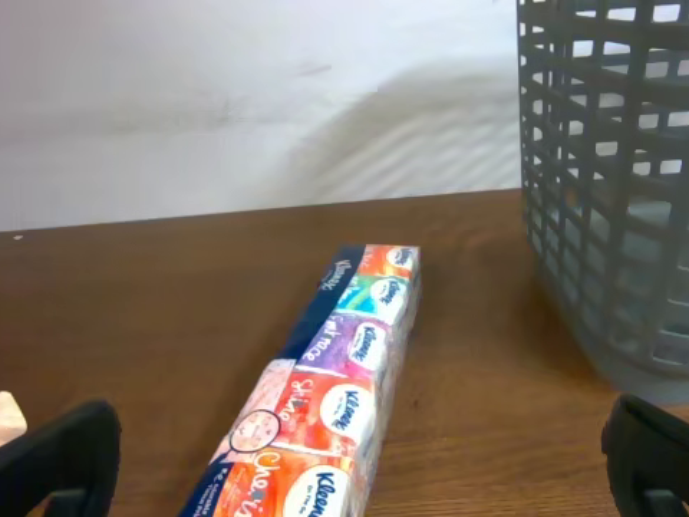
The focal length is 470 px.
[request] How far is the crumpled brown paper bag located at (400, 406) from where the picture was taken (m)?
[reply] Not in the image
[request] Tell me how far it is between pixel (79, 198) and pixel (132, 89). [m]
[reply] 0.167
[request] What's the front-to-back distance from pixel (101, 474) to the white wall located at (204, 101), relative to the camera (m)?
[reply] 0.478
